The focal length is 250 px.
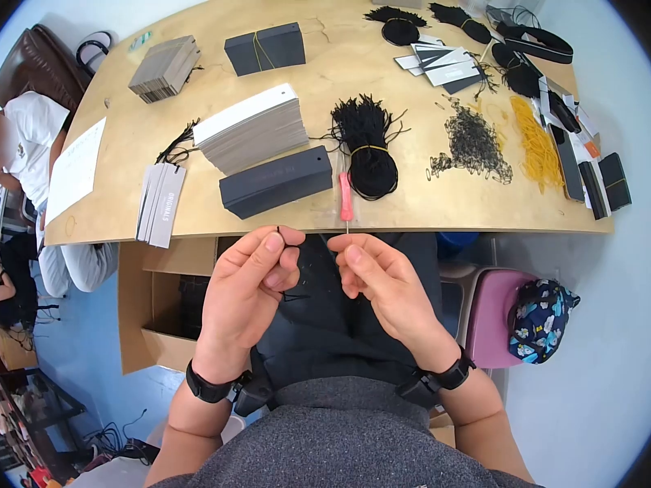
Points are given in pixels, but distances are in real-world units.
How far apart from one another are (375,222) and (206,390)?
0.925 feet

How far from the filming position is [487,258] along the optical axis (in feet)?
2.999

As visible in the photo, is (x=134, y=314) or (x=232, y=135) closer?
(x=232, y=135)

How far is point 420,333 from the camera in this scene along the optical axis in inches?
8.97

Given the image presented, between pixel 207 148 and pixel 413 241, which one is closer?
pixel 207 148

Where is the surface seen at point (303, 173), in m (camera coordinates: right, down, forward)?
(-0.023, -0.074, 0.254)

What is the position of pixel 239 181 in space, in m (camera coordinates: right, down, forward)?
(-0.094, -0.068, 0.257)

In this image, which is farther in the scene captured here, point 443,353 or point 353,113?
point 353,113

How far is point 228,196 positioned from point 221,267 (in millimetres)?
87

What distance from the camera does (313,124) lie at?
33.3cm

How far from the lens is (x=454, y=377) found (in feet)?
0.771

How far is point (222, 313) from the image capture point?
0.192 metres

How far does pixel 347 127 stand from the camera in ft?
1.041

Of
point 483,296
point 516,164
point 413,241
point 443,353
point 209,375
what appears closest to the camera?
point 209,375

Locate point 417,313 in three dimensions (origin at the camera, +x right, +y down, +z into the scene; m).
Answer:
(0.089, 0.066, 0.222)

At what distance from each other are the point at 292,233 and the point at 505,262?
3.407ft

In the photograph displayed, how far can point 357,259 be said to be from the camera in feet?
0.767

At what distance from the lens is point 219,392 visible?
223 mm

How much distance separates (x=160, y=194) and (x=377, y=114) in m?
0.340

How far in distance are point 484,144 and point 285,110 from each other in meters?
0.310

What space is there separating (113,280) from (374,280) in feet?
3.195

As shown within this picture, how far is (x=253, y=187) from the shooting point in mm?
254

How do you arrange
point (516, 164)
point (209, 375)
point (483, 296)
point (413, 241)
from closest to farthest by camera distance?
point (209, 375), point (516, 164), point (413, 241), point (483, 296)
